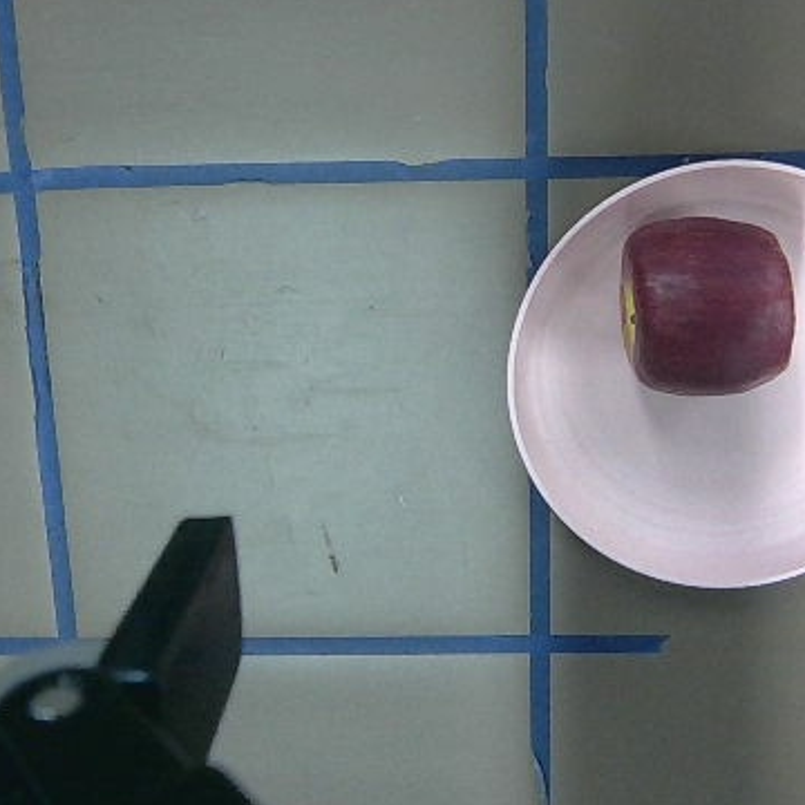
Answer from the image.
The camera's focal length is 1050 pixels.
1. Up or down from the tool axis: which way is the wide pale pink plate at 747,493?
down
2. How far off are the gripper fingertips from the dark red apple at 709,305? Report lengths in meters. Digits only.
0.265
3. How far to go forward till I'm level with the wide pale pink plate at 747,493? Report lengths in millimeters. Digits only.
327
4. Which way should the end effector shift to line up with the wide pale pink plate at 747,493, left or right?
right
